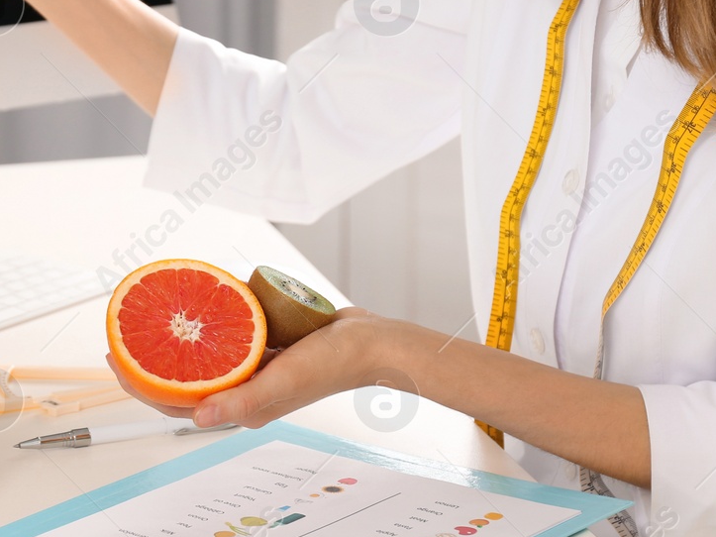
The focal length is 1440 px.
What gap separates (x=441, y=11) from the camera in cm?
155

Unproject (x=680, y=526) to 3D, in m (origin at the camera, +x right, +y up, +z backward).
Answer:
(0.23, -0.19, -1.10)

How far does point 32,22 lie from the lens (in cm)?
139

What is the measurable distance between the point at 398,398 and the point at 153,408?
0.19 metres

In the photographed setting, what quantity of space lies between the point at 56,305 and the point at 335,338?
0.40m

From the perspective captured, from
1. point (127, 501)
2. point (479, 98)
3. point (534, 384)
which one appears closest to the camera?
point (127, 501)

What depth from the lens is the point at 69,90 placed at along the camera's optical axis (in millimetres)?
1439

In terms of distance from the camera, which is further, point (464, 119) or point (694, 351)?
point (464, 119)

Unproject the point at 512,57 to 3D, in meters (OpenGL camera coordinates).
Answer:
(0.15, 0.20, -1.41)

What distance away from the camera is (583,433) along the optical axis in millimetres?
1112

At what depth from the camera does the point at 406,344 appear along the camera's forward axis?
3.46 ft

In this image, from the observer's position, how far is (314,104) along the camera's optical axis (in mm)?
1559

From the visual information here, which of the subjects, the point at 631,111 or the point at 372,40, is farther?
the point at 372,40

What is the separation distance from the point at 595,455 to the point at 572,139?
1.03 feet

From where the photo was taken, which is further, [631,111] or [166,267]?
[631,111]

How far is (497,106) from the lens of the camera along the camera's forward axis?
1.42m

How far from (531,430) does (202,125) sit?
0.56 metres

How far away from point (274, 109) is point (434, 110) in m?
0.18

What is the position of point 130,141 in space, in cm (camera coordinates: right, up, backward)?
(-46, 26, -286)

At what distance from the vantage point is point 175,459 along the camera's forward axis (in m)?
1.00

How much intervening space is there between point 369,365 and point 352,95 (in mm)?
586

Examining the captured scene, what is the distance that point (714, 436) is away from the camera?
1.10 meters

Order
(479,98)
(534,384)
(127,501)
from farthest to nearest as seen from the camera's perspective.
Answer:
(479,98) > (534,384) > (127,501)
